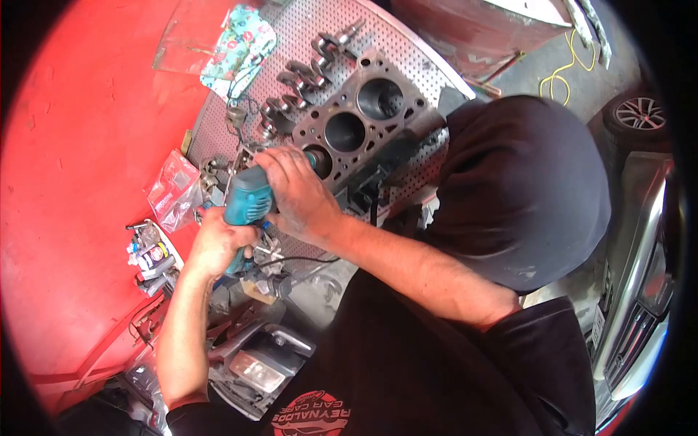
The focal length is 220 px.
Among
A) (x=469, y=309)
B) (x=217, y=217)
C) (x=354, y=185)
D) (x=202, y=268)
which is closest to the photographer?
(x=469, y=309)

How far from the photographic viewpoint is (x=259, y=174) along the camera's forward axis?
0.806 feet

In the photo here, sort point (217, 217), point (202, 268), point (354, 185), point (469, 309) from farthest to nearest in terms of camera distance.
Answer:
point (354, 185) > point (217, 217) > point (202, 268) > point (469, 309)

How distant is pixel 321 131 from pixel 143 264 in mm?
1024

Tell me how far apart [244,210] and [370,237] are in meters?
0.155

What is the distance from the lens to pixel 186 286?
214mm

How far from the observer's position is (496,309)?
0.584ft

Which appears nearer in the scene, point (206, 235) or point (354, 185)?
point (206, 235)

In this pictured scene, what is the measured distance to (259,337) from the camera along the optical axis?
1488mm

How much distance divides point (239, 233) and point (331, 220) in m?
0.115

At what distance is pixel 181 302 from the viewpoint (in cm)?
21.2

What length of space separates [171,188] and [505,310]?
1196 mm

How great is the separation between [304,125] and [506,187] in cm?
34.4

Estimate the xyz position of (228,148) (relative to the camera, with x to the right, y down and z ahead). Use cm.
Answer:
(-43.7, -29.8, 75.6)

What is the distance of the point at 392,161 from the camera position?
1.662ft

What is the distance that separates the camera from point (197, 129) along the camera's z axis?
0.747 meters

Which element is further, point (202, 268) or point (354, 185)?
point (354, 185)

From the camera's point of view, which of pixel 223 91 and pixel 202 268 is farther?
pixel 223 91

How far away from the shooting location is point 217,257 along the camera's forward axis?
0.763 ft

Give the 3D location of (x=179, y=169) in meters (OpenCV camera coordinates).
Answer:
(-0.725, -0.252, 0.783)

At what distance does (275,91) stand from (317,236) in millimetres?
560

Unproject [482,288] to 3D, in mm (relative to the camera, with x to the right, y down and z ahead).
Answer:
(148, 67, 193)

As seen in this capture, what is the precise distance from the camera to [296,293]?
2.370 meters
